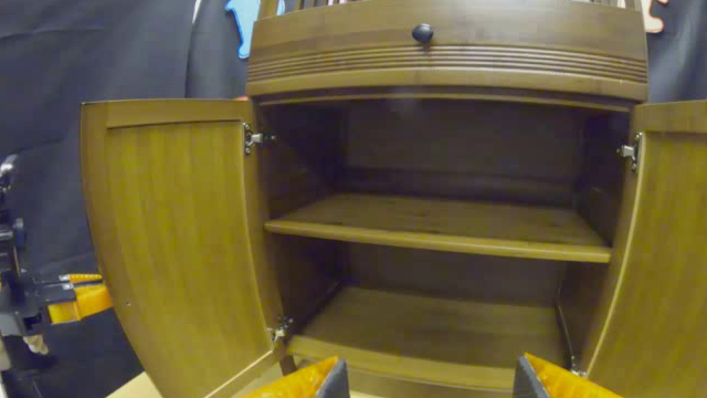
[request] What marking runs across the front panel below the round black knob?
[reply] Horizontal grooved lines run across it.
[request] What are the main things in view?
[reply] A wooden cabinet, dark cloth, orange-tipped grippers
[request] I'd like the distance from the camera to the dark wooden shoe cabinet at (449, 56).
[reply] Somewhere near 38.5 cm.
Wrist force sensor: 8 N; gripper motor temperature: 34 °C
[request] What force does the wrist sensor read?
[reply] 8 N
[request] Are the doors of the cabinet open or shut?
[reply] Both of the cabinet's doors are open.
